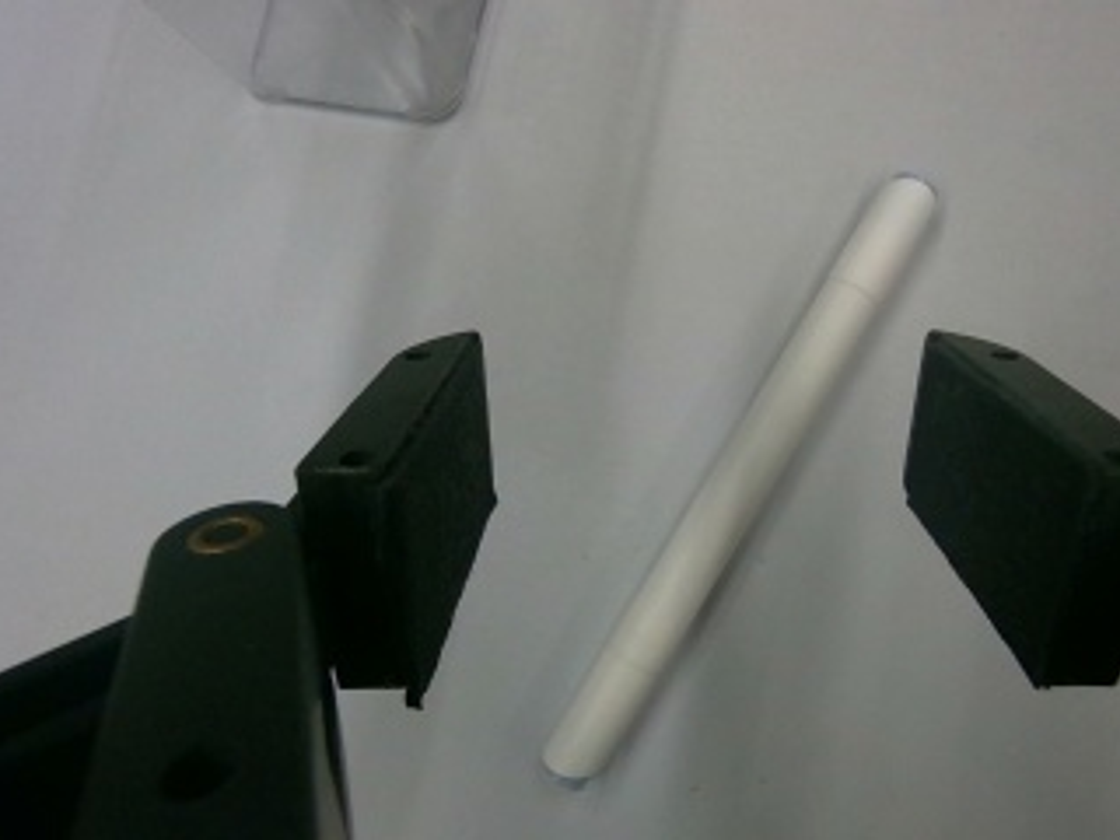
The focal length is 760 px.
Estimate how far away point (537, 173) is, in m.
0.185
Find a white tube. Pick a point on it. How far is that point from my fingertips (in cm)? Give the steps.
Where the fingertips would meet: pixel (715, 434), depth ≈ 11.2 cm
White tube: pixel (873, 264), depth ≈ 16.2 cm
Forward = object depth - fingertip depth = 16.2 - 11.2 = 5.0 cm
Right of the fingertips ≈ 3.8 cm
Down from the fingertips ≈ -3.5 cm
Straight-line distance = √(forward² + right² + down²) = √(5.0² + 3.8² + (-3.5)²) = 7.2 cm
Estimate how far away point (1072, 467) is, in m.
0.076
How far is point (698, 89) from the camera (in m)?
0.182
